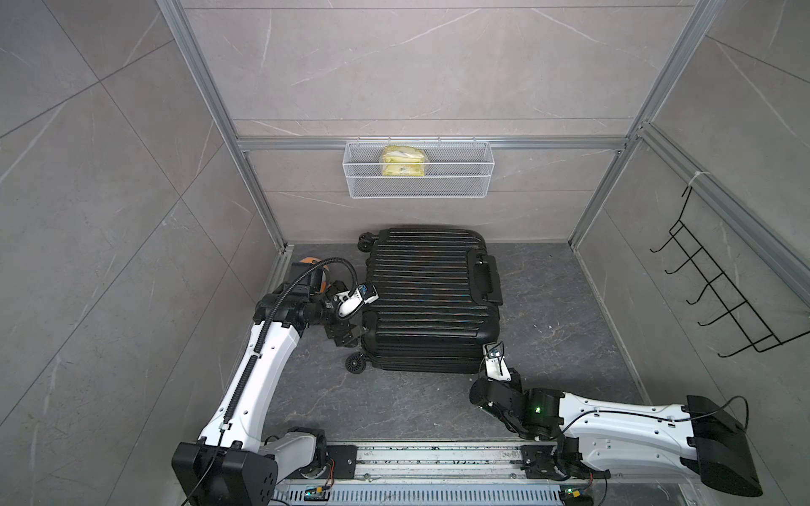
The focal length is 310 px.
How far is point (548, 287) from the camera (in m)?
1.095
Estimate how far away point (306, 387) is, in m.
0.873
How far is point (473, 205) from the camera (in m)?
1.117
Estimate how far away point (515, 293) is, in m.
1.076
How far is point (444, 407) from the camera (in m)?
0.839
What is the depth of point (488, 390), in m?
0.600
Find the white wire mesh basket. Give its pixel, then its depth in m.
(388, 170), 0.881 m
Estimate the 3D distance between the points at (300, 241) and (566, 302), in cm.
104.5
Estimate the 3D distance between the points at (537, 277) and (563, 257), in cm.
16.0
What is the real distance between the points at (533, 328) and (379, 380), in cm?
51.4
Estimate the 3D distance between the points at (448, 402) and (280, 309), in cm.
55.4
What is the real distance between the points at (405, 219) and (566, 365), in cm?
73.8
